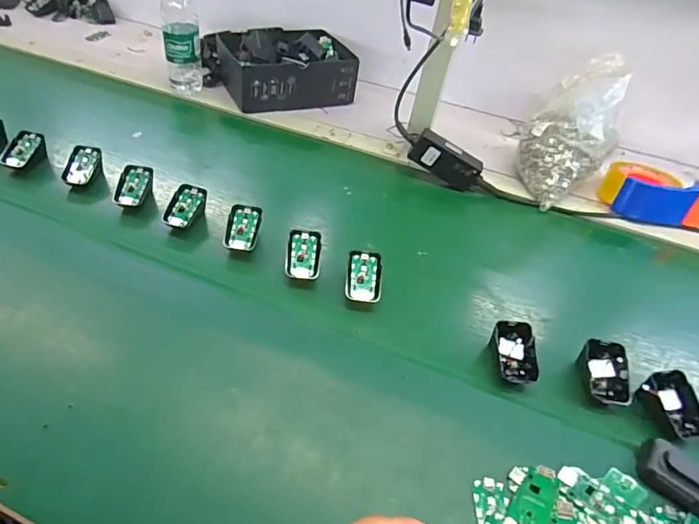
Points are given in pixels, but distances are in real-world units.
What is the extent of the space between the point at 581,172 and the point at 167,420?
2.394 feet

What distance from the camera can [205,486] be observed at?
427mm

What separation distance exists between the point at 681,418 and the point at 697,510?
0.10m

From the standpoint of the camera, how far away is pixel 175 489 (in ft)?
1.38

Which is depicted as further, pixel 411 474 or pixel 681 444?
pixel 681 444

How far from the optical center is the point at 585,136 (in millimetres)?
734

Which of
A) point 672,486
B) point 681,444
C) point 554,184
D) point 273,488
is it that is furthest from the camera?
point 554,184

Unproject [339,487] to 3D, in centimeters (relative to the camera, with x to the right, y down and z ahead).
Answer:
(-1.0, 21.0, 44.4)

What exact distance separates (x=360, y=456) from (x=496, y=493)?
0.423 feet

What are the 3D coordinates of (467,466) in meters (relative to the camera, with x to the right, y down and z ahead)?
(0.113, 0.199, 0.477)

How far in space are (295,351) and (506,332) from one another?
244mm

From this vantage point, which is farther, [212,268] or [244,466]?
[212,268]

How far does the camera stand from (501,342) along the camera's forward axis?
57.3 centimetres

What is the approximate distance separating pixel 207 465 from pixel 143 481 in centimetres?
5.8

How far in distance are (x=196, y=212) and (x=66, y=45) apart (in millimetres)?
745

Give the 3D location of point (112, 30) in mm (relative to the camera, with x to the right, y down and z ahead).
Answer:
(-590, -575, 1130)

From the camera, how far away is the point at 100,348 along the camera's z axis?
0.50 metres

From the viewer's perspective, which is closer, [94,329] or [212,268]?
[94,329]

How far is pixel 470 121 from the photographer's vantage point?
95.8 cm

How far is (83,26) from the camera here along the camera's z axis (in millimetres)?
1142

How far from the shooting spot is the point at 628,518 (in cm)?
45.0

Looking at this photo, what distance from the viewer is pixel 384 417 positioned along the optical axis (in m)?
0.50

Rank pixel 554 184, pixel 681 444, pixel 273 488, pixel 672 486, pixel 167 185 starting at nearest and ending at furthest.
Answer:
pixel 273 488 < pixel 672 486 < pixel 681 444 < pixel 167 185 < pixel 554 184
